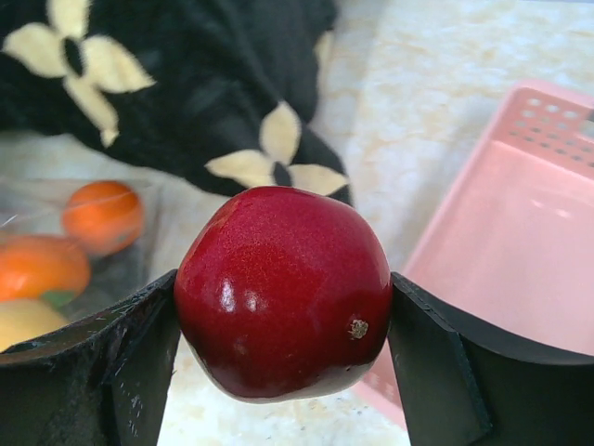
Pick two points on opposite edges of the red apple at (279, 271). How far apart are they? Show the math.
Actual size ~ 6.7 cm
Opposite edges: (269, 187), (296, 397)
Size in the image = sqrt((296 - 269)**2 + (397 - 187)**2) = 212 px
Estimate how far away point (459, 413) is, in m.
0.083
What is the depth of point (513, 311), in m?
0.328
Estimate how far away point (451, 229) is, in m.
0.360
